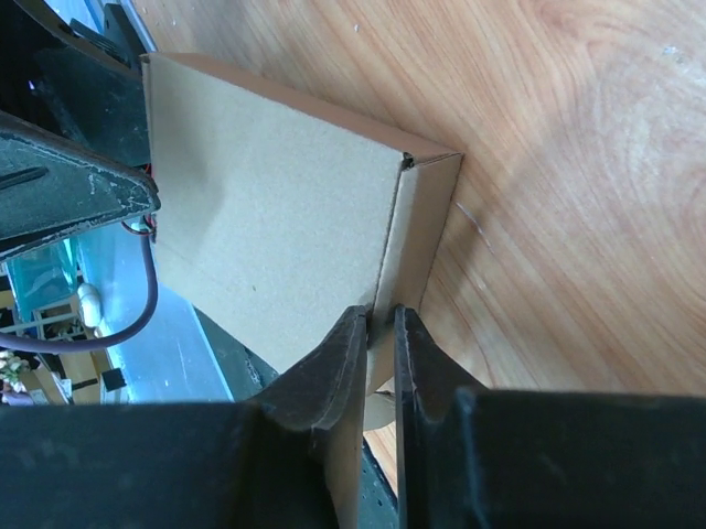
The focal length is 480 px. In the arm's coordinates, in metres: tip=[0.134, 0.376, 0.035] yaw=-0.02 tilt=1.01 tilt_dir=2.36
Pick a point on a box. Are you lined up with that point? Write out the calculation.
Box: pixel (307, 192)
Where the gripper would land if lowered straight down: (416, 301)
Gap right in the picture: about -0.017 m
Gap up in the picture: about 0.039 m
Picture right, in the arm's axes = (cos(yaw), sin(yaw)) = (cos(-0.02), sin(-0.02)) = (1.000, -0.020)
Picture up, in the arm's axes = (-sin(yaw), cos(yaw)) = (0.020, 1.000)
Move = gap right * picture right + gap up * picture up = -0.017 * (1.000, -0.020) + 0.039 * (0.020, 1.000) = (-0.016, 0.039) m
Goal = tip + move = (0.134, 0.376) + (-0.016, 0.039) = (0.118, 0.415) m
Distance to move = sqrt((-0.016)^2 + 0.039^2) = 0.042 m
Lined up (within 0.02 m)? 0.042 >= 0.02, so no
